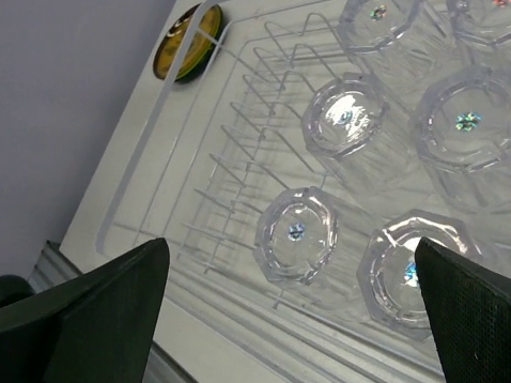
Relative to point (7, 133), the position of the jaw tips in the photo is lower.
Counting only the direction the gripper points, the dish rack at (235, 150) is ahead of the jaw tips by 29.0 centimetres.
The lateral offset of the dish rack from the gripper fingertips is 7.1 centimetres to the left.
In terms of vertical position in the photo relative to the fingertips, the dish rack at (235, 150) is further up.
